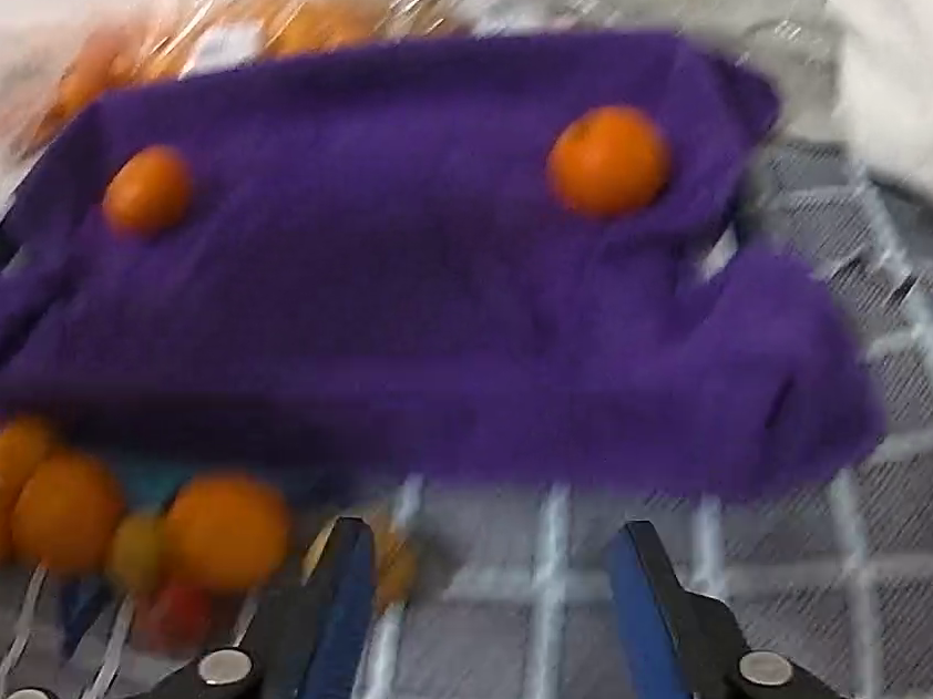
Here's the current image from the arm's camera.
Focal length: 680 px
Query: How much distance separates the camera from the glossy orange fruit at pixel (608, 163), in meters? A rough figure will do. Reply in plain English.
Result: From where the picture was taken, the glossy orange fruit at pixel (608, 163) is about 0.23 meters away.
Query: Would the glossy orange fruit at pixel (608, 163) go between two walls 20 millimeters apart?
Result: nope
